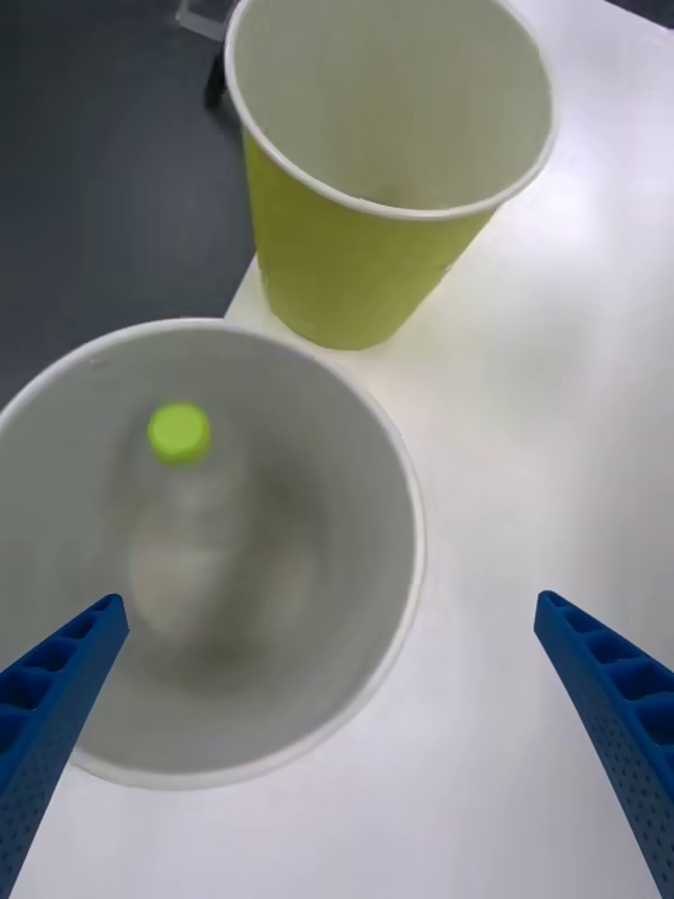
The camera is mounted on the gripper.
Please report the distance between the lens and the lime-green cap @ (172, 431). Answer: 301 millimeters
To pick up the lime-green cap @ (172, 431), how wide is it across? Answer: 33 millimeters
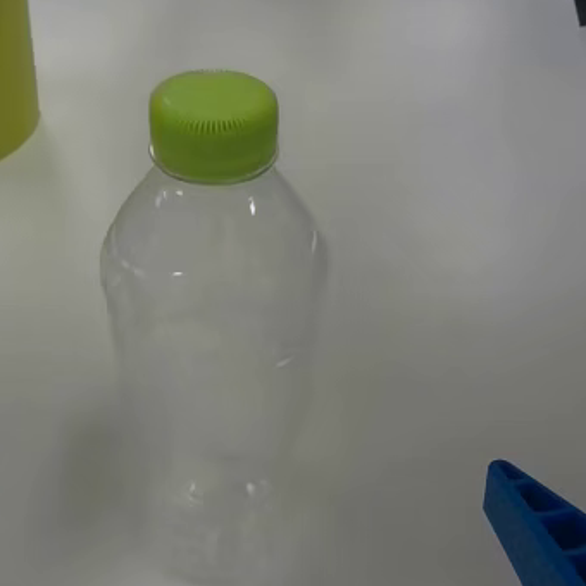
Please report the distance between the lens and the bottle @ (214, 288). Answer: 171 millimeters
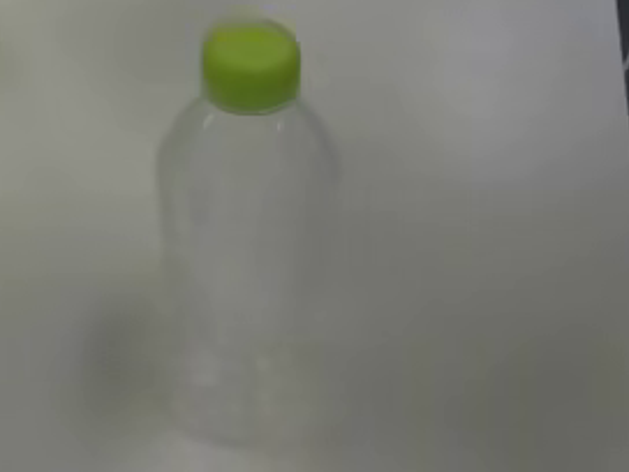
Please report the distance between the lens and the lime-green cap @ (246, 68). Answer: 273 millimeters
